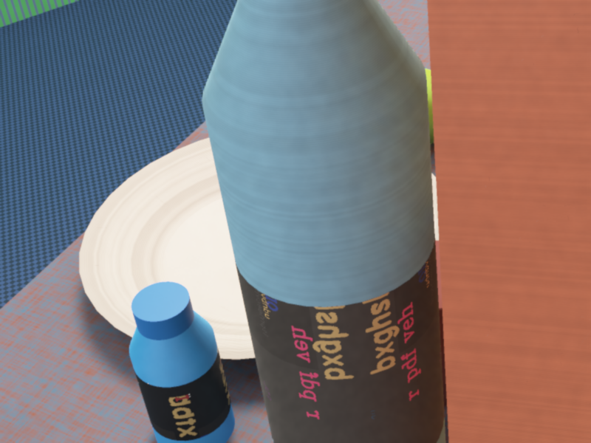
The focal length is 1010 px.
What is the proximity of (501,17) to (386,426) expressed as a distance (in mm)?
243

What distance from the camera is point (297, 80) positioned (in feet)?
1.170

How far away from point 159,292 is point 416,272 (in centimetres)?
15.8

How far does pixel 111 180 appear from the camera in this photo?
233.0cm

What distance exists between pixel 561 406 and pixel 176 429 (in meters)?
0.254

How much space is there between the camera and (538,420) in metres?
0.351

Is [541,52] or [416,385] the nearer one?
[541,52]

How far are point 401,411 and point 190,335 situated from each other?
0.121m

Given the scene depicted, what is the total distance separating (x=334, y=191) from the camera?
373mm

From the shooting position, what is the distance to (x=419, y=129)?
0.384 meters

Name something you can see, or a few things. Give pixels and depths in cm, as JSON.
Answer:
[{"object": "bottle", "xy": [179, 368], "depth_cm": 51.3}]

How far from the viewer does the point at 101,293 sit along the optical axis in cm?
64.2

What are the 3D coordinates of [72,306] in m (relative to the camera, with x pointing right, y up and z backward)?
(-0.148, -0.056, -0.668)

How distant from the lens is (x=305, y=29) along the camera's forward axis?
13.91 inches

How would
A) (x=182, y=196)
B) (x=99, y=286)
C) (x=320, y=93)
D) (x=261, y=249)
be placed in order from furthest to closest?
1. (x=182, y=196)
2. (x=99, y=286)
3. (x=261, y=249)
4. (x=320, y=93)

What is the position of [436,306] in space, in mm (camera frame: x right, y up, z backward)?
(62, -38, -449)

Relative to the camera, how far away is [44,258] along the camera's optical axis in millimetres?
2129
